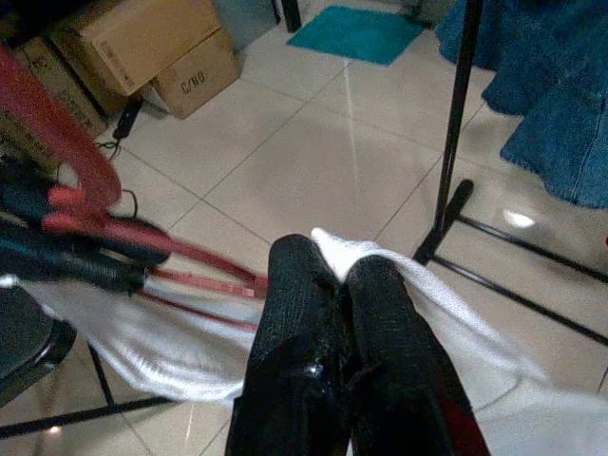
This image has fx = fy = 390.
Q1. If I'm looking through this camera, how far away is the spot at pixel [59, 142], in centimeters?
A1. 7.9 centimeters from the camera.

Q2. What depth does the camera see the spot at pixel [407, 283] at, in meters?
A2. It's about 0.096 meters away.

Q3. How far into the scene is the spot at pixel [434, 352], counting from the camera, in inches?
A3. I'd say 2.5 inches.

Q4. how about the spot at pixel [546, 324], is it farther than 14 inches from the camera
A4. Yes

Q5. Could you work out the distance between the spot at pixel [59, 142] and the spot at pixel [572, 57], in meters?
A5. That's roughly 0.513 meters.

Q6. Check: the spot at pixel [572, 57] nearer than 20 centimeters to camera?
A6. No

